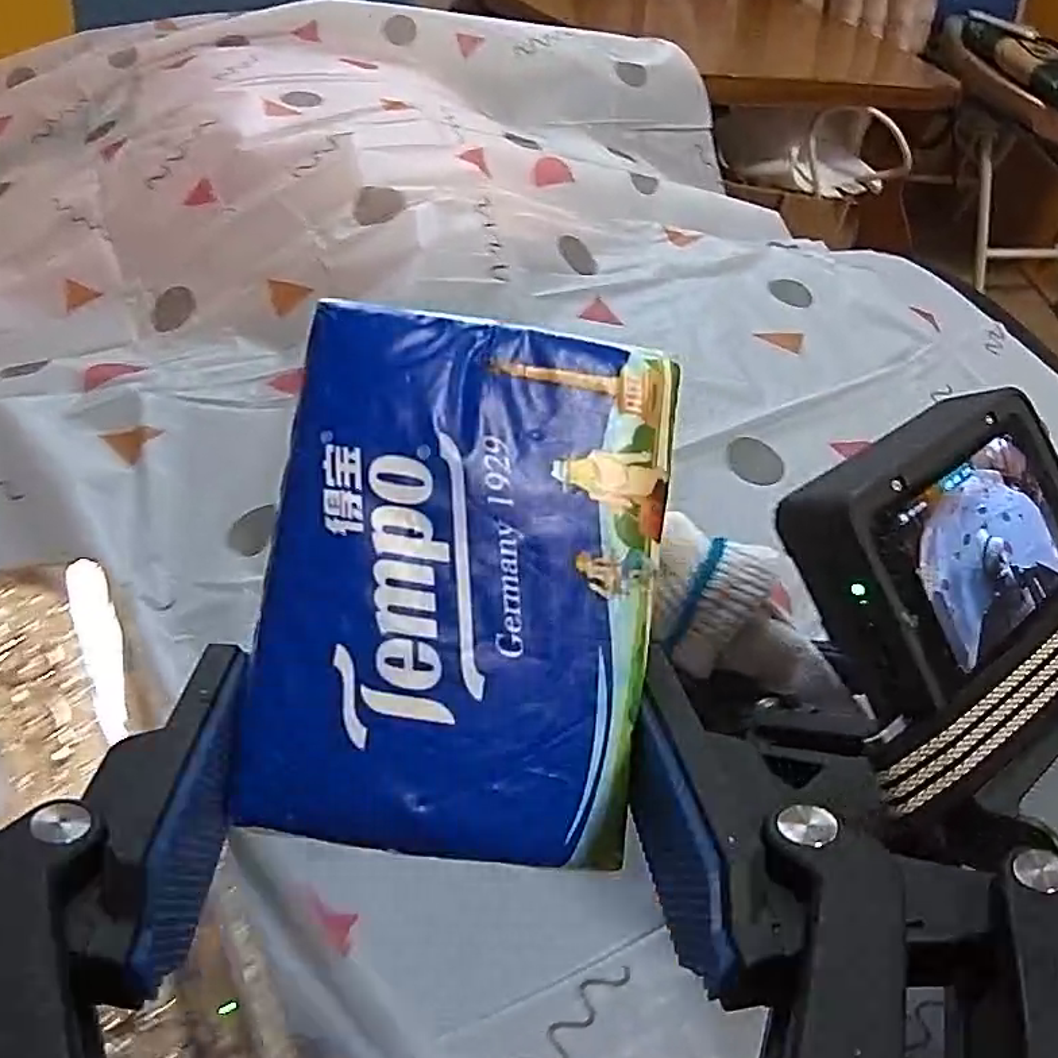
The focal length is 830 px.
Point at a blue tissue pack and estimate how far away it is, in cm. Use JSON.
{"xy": [458, 594], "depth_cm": 10.3}
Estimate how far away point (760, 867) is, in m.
0.070
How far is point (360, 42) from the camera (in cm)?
67.8
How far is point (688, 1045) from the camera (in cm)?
20.2
